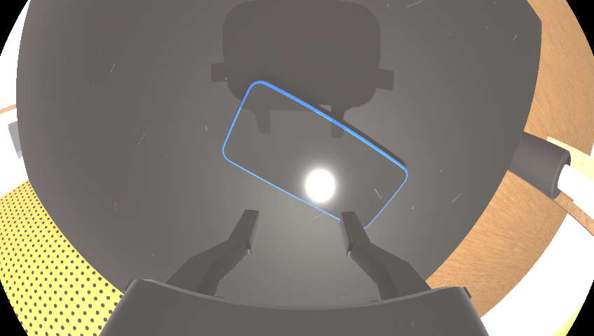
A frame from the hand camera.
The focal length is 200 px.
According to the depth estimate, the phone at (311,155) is 0.145 m from the camera.
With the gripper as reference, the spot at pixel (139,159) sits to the left.
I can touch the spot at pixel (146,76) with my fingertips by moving 0.149 m left, 0.090 m up and 0.077 m forward.
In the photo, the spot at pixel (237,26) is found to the left of the gripper.
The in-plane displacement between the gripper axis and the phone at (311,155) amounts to 0.008 m right and 0.014 m up.
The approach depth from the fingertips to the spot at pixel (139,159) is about 0.079 m.
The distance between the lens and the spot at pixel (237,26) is 0.120 m.
